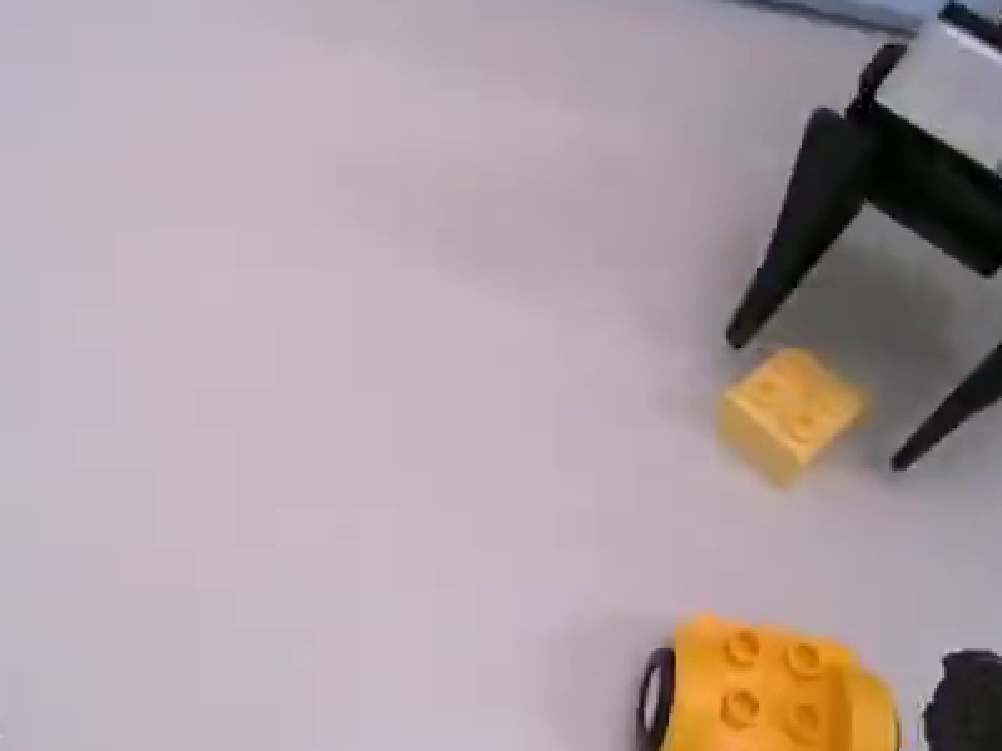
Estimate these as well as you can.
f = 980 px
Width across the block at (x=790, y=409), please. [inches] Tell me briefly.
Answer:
The block at (x=790, y=409): about 1.6 inches.
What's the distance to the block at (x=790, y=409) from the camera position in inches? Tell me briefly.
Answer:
Looks like 12.2 inches.
